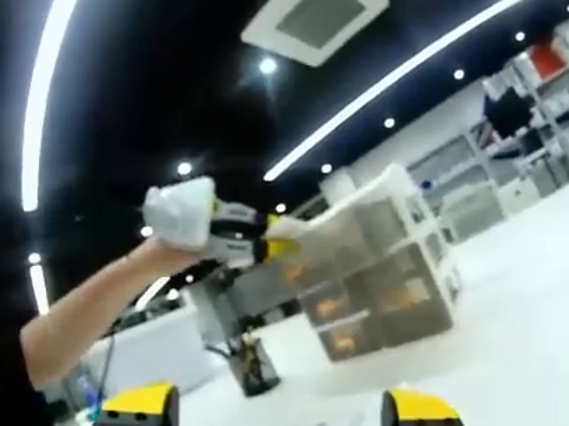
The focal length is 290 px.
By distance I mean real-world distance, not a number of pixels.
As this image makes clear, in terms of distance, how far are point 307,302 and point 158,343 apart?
0.54 m

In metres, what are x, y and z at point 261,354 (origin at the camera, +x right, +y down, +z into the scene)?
(-0.044, 0.264, 0.509)

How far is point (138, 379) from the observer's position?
657mm

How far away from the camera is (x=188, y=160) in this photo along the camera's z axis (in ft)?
11.59

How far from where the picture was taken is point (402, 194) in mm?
404

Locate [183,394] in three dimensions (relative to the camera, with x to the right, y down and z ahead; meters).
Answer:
(-0.308, 0.536, 0.727)

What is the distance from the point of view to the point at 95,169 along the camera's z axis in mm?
2690

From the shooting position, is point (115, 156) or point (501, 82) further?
point (501, 82)

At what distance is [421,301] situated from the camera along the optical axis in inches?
13.82

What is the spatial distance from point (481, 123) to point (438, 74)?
108.1cm

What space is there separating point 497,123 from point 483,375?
311.0 centimetres

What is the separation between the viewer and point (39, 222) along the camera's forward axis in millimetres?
2686

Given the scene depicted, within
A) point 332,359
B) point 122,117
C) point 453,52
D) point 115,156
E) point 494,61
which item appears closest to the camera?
point 332,359

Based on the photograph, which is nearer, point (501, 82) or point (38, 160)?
point (38, 160)

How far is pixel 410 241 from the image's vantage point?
14.02 inches

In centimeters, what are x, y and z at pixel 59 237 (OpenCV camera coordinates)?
(-303.3, 21.3, 315.1)

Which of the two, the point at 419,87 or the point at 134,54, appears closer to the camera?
the point at 134,54

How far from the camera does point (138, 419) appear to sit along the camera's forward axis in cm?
6.9

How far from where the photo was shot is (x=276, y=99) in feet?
10.68

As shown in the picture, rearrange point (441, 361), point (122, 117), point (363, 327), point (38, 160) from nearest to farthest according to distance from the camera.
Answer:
point (441, 361) < point (363, 327) < point (38, 160) < point (122, 117)

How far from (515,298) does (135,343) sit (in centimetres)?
87.3

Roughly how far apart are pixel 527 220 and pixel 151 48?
8.259 ft

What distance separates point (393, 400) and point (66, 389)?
6133 millimetres
